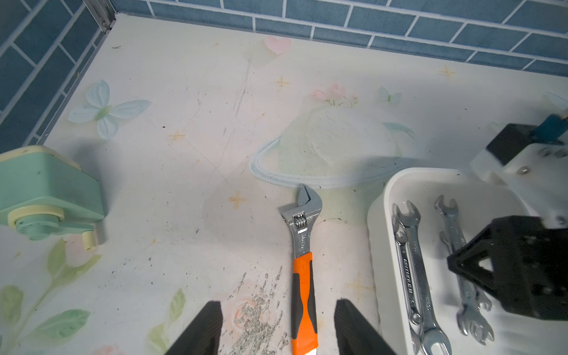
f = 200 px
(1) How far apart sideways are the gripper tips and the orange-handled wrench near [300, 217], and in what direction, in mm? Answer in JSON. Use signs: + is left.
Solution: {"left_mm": -29}
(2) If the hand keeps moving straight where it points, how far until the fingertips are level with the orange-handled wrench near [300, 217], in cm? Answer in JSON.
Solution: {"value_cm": 15.1}
